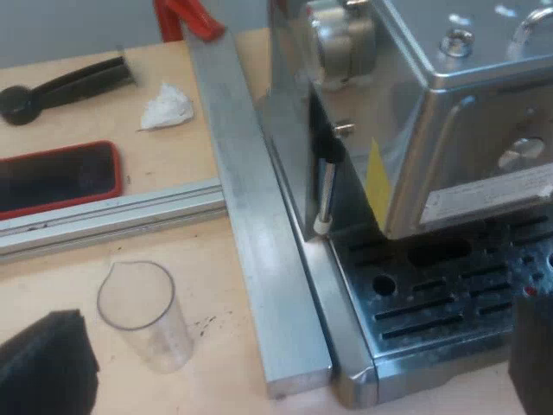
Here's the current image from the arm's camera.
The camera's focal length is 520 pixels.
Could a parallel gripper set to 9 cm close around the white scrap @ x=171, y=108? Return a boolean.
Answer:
true
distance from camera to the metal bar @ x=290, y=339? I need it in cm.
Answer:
~40.6 cm
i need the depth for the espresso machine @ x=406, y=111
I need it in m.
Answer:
~0.192 m
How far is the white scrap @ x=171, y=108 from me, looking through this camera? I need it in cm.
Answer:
~58.9 cm
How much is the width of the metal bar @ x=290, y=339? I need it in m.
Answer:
~0.049 m
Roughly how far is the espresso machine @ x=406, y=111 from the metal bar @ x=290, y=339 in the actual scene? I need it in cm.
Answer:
~25.5 cm
